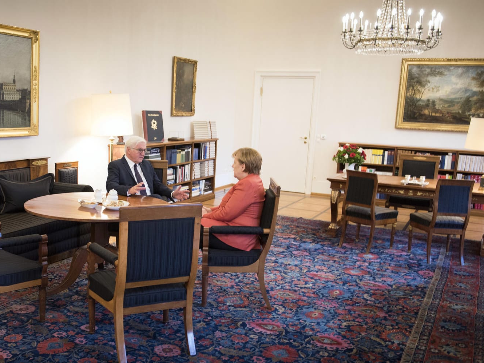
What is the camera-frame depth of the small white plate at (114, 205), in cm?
409.8
